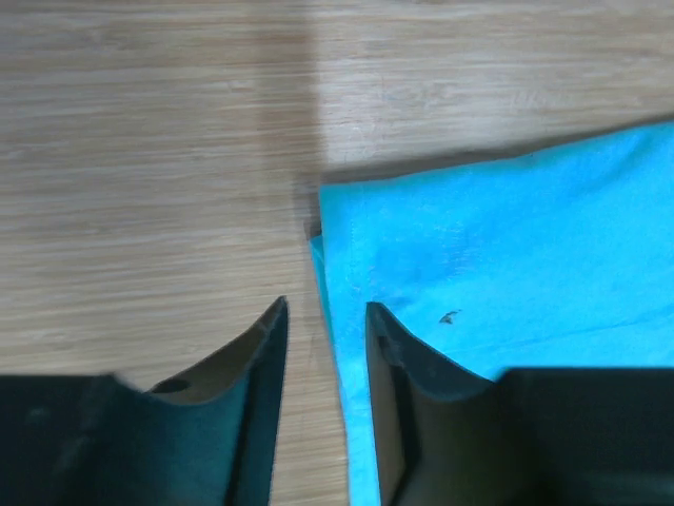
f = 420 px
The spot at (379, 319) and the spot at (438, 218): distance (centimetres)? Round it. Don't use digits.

eight centimetres

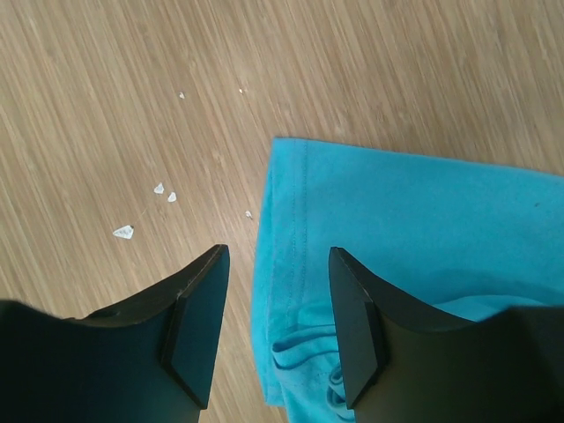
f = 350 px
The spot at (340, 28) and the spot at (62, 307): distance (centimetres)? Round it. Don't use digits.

twenty-seven centimetres

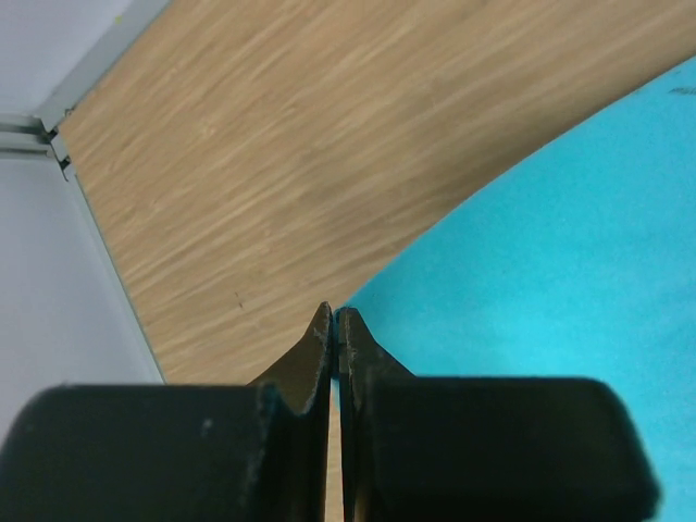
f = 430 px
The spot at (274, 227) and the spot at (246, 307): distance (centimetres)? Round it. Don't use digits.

six centimetres

